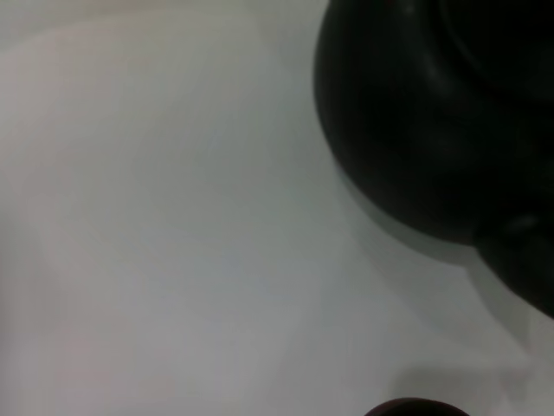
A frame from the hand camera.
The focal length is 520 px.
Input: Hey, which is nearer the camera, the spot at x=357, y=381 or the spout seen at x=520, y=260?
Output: Going with the spout seen at x=520, y=260.
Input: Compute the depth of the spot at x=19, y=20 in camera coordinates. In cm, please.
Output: About 24.3cm from the camera.
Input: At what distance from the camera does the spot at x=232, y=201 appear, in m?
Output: About 0.230m from the camera.
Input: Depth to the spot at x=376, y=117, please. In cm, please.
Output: It's 16.3cm away.
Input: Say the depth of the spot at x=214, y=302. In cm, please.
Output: Somewhere near 21.7cm.
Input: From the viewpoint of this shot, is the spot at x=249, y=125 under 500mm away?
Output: yes
